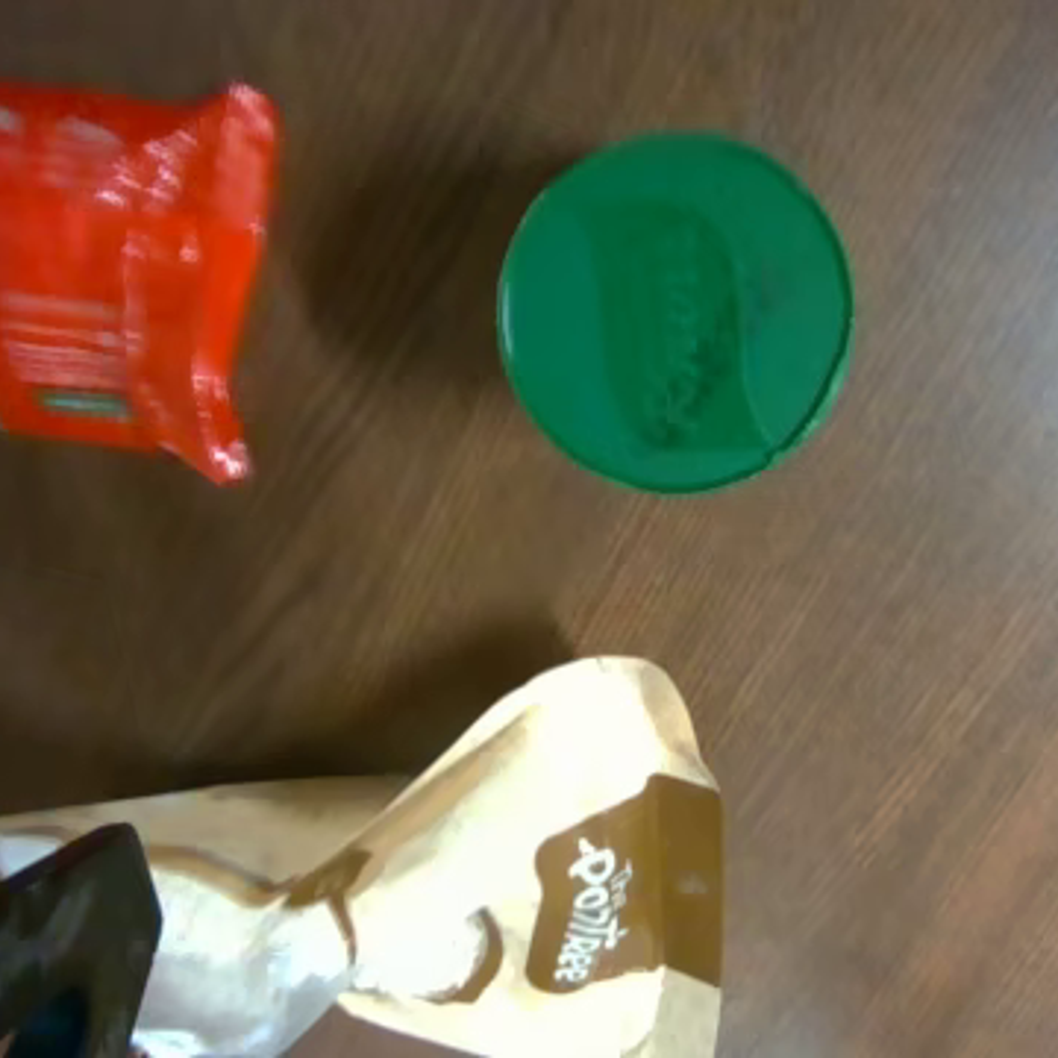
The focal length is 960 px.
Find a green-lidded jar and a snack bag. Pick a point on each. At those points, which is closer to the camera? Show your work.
Green-lidded jar: pixel (677, 312), depth ≈ 17.4 cm
Snack bag: pixel (480, 900), depth ≈ 23.5 cm
Depths: 17.4 < 23.5
Closer to the camera: green-lidded jar
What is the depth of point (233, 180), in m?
0.236
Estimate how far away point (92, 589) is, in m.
0.282
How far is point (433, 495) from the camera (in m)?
0.271
